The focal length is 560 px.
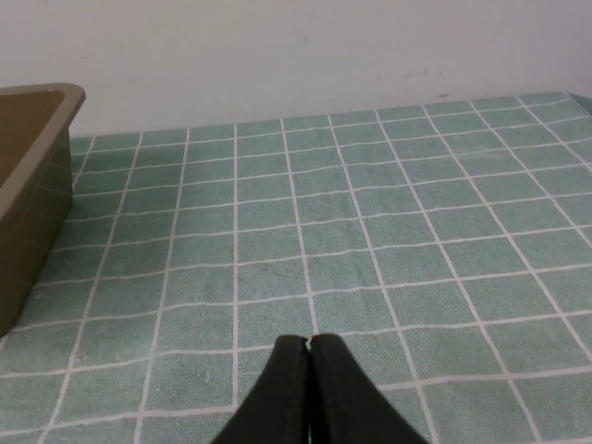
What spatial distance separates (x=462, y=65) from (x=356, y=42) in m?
0.115

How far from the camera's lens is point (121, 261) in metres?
0.411

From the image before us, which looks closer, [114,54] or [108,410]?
[108,410]

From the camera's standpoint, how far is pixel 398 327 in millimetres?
335

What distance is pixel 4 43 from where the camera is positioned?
0.531 metres

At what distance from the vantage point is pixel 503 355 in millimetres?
312

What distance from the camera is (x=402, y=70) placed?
58.1 cm

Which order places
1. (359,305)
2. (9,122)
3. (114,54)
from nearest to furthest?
(359,305), (9,122), (114,54)

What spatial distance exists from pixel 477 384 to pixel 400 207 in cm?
17.4

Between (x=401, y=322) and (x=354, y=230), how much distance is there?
0.325 ft

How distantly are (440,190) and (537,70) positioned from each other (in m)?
0.233

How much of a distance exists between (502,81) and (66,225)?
45.4cm

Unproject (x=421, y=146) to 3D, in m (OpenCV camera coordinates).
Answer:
(0.116, -0.070, 0.520)

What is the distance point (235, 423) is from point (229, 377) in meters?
0.241

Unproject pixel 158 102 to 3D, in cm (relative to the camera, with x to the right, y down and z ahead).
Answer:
(-14.2, -12.4, 58.1)

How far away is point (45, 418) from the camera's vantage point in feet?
0.985

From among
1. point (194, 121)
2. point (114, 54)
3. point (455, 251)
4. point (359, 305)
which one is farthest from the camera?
point (194, 121)

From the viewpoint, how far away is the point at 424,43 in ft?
1.861

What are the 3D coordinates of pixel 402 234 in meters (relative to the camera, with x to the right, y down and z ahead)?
(0.079, 0.009, 0.411)

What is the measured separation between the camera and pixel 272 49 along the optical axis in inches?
21.97

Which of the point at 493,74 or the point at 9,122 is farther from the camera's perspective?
the point at 493,74

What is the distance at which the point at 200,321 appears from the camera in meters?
0.353

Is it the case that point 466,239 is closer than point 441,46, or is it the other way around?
point 466,239
